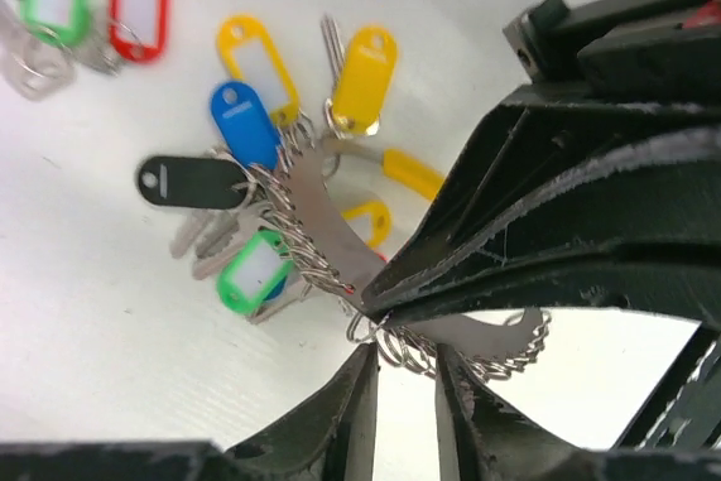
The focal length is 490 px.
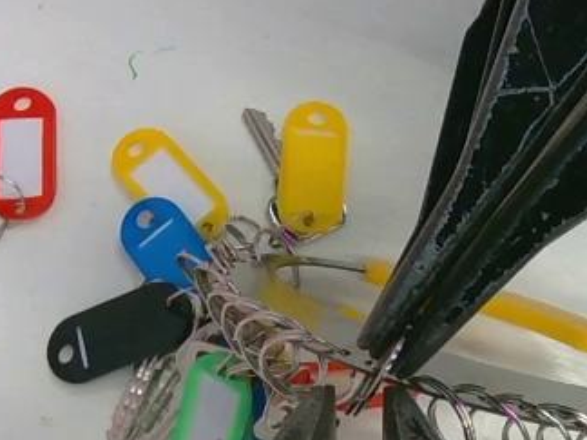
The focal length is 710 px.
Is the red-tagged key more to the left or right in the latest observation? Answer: left
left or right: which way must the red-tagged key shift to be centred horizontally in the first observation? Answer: right
